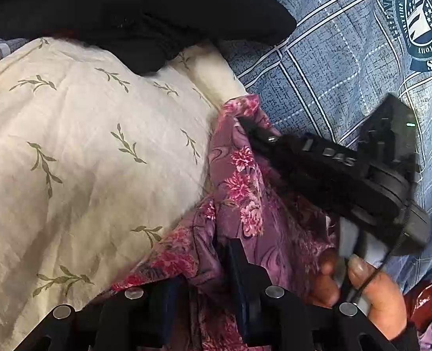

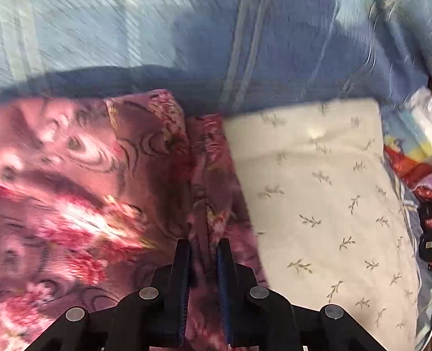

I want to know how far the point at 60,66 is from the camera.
Around 147 millimeters.

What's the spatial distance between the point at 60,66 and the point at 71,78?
Roughly 15 millimeters in a straight line.

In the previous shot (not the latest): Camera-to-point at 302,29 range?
235 millimeters or so.

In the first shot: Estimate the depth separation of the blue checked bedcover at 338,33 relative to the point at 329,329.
My estimate is 181 millimeters.

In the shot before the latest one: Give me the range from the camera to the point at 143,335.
64 millimeters, roughly.

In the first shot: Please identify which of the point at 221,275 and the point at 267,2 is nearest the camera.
It's the point at 221,275.

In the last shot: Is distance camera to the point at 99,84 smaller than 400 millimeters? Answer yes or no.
yes

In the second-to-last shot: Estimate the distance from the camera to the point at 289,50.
Depth: 250 millimeters.

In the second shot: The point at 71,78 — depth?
Estimated at 160 millimeters.

